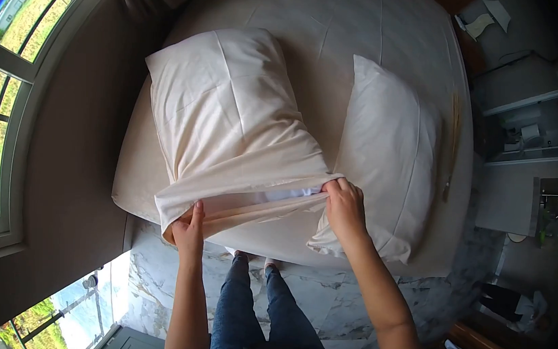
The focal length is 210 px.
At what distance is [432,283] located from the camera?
49.45 inches

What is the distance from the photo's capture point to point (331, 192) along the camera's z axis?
1.191 feet

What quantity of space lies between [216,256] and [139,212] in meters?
0.598

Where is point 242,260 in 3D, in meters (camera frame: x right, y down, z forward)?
(-0.187, 0.442, 1.002)

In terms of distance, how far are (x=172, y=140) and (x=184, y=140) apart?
35mm

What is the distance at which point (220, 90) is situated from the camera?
410 mm

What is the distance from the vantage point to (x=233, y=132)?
40.2 centimetres

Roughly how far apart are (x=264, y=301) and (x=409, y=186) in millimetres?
1007

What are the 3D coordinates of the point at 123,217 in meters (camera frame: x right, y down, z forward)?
(-0.814, 0.219, 0.860)

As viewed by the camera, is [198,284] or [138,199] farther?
[138,199]

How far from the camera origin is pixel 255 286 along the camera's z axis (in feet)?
3.550

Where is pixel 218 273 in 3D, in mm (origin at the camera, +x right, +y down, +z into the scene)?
(-342, 561, 1058)

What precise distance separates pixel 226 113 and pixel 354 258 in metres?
0.367

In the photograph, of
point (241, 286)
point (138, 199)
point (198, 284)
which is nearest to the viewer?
point (198, 284)

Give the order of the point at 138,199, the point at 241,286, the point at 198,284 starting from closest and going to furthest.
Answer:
the point at 198,284 → the point at 138,199 → the point at 241,286

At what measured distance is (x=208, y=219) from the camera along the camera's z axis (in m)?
0.419

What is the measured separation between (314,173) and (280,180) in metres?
0.069

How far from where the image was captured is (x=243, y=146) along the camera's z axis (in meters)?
0.405

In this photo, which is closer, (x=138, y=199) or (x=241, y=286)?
(x=138, y=199)

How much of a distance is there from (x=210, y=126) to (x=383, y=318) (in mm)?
501

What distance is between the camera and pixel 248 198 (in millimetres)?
418

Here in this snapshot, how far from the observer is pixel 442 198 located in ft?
2.201
